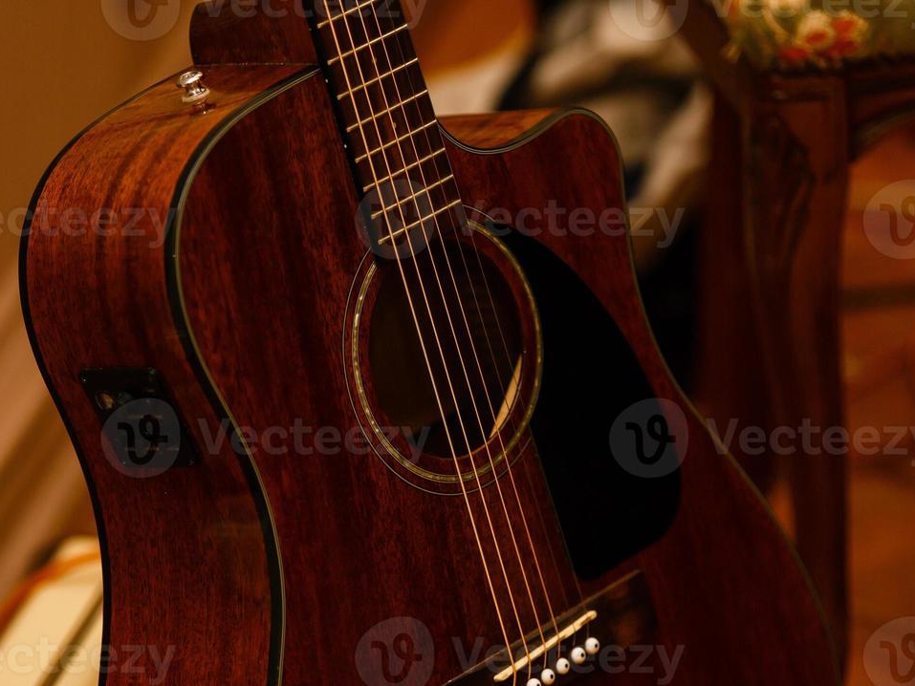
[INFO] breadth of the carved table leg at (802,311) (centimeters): 5
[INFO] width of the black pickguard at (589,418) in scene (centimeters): 8
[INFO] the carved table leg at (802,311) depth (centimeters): 134
